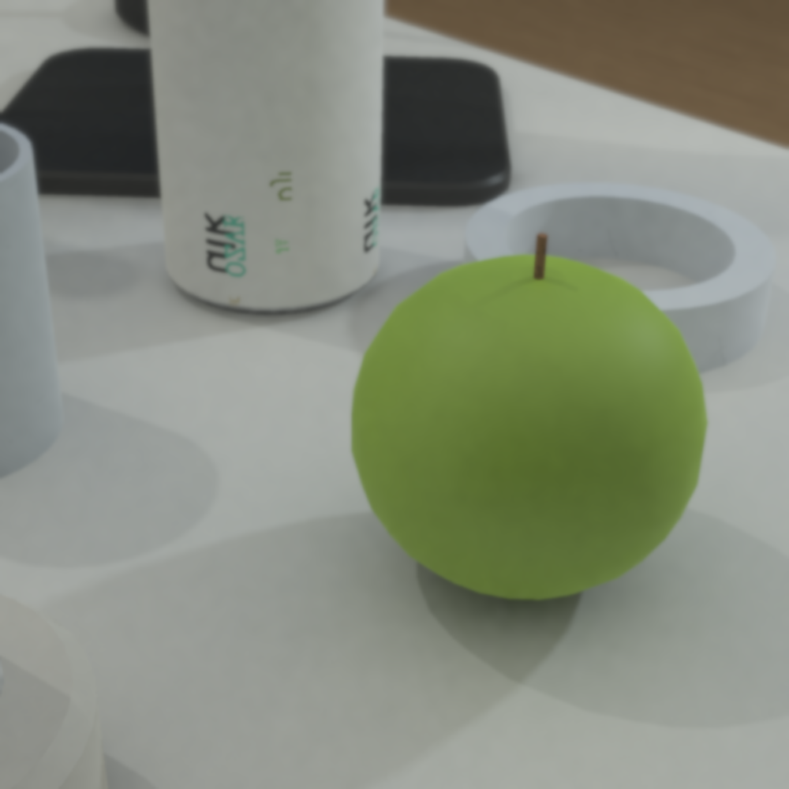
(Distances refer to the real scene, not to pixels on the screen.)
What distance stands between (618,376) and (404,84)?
0.377 m

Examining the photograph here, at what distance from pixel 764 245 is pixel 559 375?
0.635ft

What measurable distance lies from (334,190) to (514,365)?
6.52 inches

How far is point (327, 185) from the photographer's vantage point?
16.95 inches

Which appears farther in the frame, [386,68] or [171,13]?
[386,68]

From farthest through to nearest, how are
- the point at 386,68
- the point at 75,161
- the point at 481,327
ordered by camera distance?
the point at 386,68
the point at 75,161
the point at 481,327

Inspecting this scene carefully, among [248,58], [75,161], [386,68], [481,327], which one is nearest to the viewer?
[481,327]

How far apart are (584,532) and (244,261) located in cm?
18.7

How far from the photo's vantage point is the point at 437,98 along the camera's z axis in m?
0.618

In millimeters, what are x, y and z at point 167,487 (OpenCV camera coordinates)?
(-60, 25, 364)

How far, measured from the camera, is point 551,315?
292 mm

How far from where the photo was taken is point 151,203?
0.531 m

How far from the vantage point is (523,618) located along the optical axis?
32.1 centimetres

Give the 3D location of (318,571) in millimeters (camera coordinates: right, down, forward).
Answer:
(-19, 43, 335)

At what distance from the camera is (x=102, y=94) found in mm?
612

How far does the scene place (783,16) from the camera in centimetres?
328.5

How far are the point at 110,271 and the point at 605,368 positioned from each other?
0.243m

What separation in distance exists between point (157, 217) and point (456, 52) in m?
0.255

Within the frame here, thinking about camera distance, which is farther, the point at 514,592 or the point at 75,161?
the point at 75,161

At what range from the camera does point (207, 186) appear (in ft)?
1.407

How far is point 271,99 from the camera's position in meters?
0.410

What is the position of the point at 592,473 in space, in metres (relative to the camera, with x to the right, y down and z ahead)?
(0.041, 0.016, 0.284)

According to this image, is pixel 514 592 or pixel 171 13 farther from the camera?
pixel 171 13
